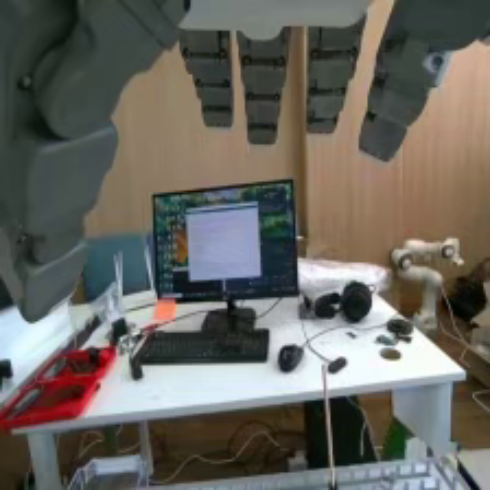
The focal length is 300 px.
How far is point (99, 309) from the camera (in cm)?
115.3
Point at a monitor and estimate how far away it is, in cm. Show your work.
Position in the image: (237, 241)
Endpoints: (157, 255), (297, 249)
Apparent size = sqrt((297 - 157)^2 + (255 - 249)^2) = 140 px
True size: about 53.2 cm
Distance from the camera = focal length * true size / apparent size = 300 * 53.2 / 140 = 114.0 cm
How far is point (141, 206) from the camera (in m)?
2.77
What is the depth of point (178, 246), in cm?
114.6
